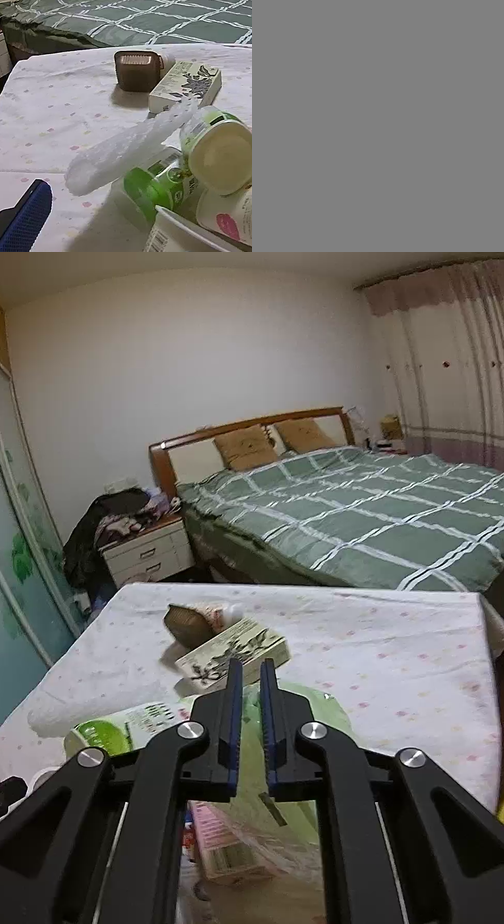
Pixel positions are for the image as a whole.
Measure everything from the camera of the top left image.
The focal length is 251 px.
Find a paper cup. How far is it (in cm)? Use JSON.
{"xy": [234, 216], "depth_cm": 15.8}
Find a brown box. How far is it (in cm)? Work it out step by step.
Location: (135, 69)
Edges: (115, 71), (162, 71)
Size in the image = 162 - 115 = 47 px
Real size ≈ 7.2 cm
Distance = focal length * real size / size in the image = 251 * 7.2 / 47 = 38.5 cm
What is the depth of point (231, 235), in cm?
16.3
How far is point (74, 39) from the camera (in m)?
1.237
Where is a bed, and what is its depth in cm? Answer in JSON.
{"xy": [152, 9], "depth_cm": 147.4}
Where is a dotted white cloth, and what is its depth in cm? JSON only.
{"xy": [39, 123], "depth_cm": 34.9}
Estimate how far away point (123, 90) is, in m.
0.405
